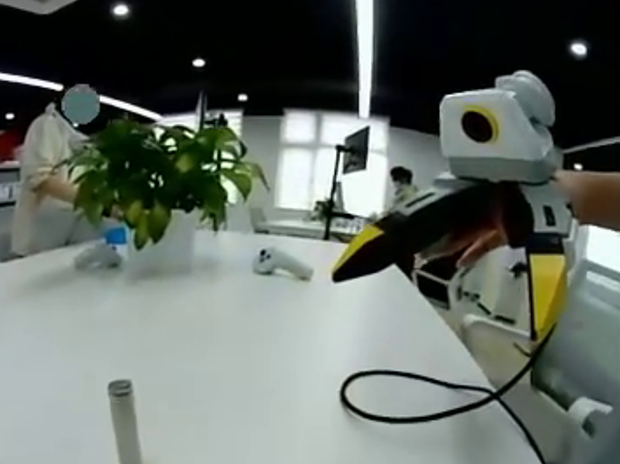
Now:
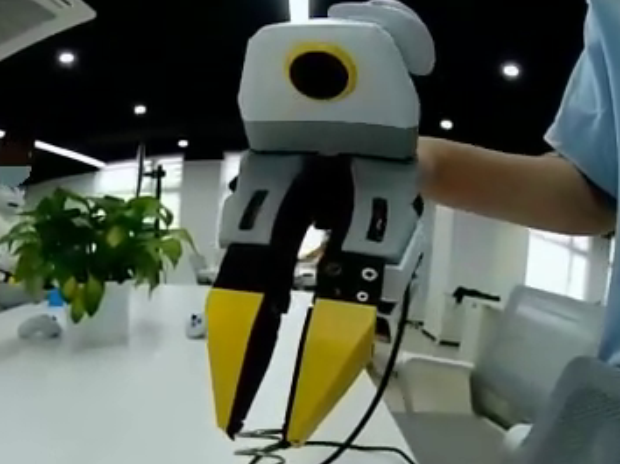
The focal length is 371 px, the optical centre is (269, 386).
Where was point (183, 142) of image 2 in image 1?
[242, 96]
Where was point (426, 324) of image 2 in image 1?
[482, 297]
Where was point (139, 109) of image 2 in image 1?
[198, 62]
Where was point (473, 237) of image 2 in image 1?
hidden
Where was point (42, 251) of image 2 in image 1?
[108, 173]
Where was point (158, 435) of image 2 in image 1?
[232, 354]
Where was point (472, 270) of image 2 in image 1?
hidden
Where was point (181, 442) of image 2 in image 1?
[258, 362]
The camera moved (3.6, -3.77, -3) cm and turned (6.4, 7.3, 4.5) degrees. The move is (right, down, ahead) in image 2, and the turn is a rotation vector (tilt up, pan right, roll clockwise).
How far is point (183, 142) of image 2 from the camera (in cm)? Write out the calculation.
In image 1: (242, 96)
Lens distortion: too large to triangulate
Depth ≈ 445.3 cm
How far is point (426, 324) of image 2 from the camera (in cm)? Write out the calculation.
In image 1: (482, 297)
Lens distortion: too large to triangulate
Depth ≈ 457.7 cm
